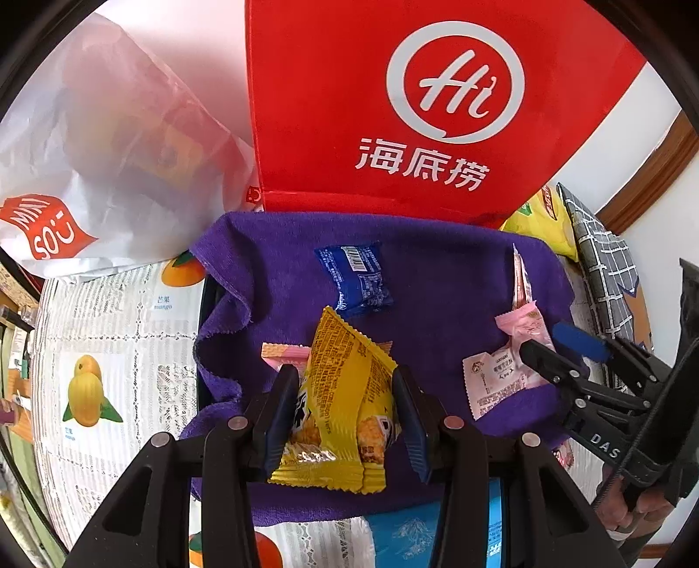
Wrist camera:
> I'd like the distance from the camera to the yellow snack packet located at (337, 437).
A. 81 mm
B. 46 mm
A. 81 mm
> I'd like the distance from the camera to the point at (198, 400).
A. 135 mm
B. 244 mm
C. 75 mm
A. 135 mm
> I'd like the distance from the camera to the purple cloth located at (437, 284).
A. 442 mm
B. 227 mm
B. 227 mm
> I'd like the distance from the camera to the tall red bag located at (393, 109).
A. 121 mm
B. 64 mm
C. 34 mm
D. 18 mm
A. 121 mm
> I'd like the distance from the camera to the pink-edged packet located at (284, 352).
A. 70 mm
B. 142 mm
B. 142 mm
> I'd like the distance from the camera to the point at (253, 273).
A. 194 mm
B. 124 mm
A. 194 mm
